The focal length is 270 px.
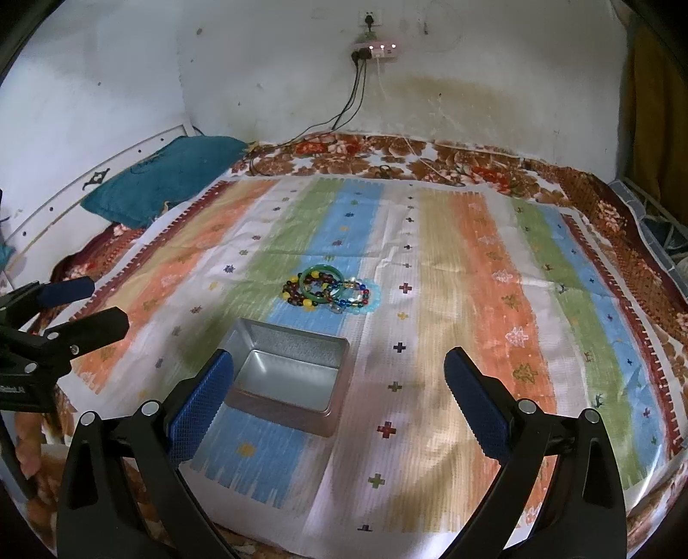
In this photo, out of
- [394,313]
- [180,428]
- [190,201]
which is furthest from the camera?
[190,201]

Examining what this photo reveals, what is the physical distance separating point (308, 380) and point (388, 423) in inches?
4.25

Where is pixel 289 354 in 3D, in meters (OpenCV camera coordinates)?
(-0.068, 0.092, 0.319)

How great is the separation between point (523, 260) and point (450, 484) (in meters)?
0.46

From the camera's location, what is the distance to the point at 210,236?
0.58 meters

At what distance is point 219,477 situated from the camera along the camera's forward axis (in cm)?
19.8

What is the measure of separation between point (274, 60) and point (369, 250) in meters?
0.97

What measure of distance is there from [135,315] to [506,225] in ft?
2.79

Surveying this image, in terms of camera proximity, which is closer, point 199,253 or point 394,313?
point 394,313

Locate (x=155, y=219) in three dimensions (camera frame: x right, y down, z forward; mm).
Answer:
(-572, -190, 642)

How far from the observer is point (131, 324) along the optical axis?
0.36 m

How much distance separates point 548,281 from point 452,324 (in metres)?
0.26

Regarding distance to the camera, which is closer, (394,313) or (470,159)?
(394,313)

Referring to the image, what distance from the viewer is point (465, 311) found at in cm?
37.4

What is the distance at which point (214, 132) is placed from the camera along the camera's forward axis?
1.05 metres

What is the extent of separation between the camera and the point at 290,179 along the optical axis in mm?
808

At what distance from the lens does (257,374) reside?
30.9cm

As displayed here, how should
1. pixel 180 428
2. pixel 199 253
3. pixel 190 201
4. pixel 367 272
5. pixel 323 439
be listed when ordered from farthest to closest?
pixel 190 201, pixel 199 253, pixel 367 272, pixel 323 439, pixel 180 428

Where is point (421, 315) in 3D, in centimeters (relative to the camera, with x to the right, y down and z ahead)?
(11.4, 4.9, 37.2)

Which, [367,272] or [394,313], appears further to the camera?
[367,272]

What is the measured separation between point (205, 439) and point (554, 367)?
468mm

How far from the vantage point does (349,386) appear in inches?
11.68

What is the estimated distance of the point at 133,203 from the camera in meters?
0.64
